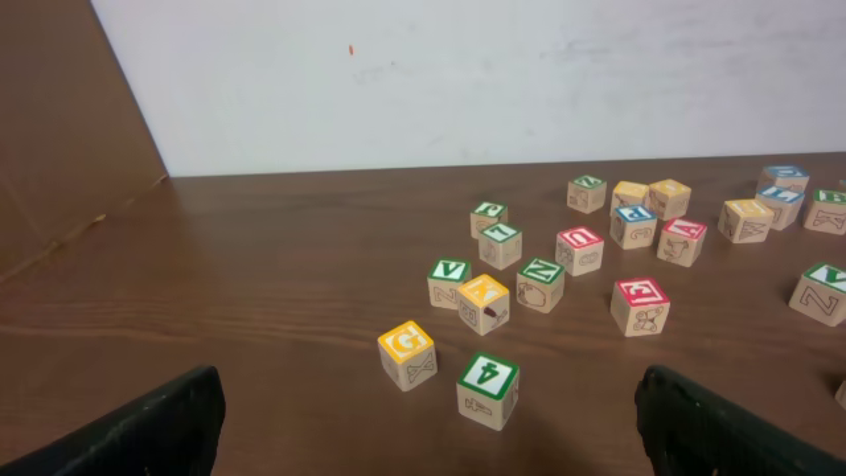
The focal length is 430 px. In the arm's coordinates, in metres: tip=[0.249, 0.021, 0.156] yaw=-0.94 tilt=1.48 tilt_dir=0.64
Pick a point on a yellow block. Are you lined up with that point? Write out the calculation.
Yellow block: at (480, 290)
Spot straight below the gripper: below the picture
Gap right in the picture ≈ 0.031 m
Gap up in the picture ≈ 0.202 m
Picture right, in the arm's axes = (cos(yaw), sin(yaw)) = (cos(-0.94), sin(-0.94)) = (0.590, -0.808)
Picture up, in the arm's axes = (-sin(yaw), cos(yaw)) = (0.808, 0.590)
Move = gap right * picture right + gap up * picture up = 0.031 * (0.590, -0.808) + 0.202 * (0.808, 0.590) = (0.182, 0.094) m
Target = tip + move = (0.249, 0.021) + (0.182, 0.094) = (0.431, 0.115) m
Length of the move = sqrt(0.182^2 + 0.094^2) = 0.205 m
Lined up (within 0.02 m)? 0.205 >= 0.02, so no
